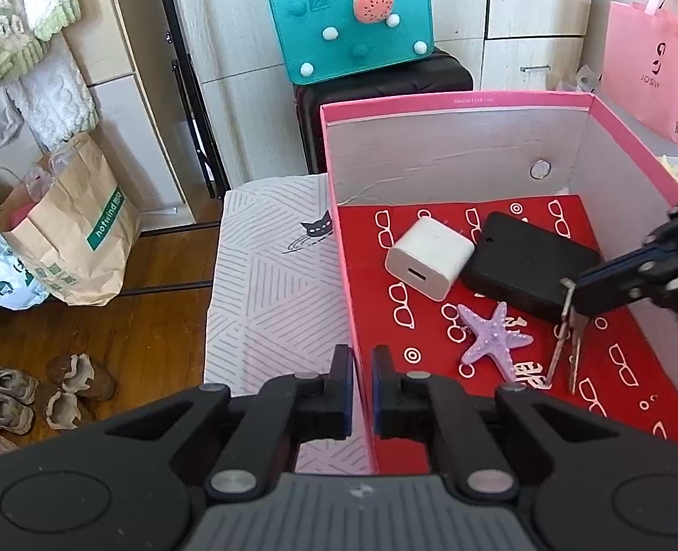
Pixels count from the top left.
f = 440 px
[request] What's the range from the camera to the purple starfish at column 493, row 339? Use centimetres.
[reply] It's about 24.5 cm away.
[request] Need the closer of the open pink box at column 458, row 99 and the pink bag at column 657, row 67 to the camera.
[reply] Should be the open pink box.
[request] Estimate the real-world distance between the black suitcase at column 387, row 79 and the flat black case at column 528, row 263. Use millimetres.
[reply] Approximately 638 mm.
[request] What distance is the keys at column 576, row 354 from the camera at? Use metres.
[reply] I'd say 0.235 m.
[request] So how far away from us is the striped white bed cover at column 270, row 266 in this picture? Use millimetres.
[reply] About 318 mm from the camera.
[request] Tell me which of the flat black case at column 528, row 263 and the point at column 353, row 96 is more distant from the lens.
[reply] The point at column 353, row 96 is further away.
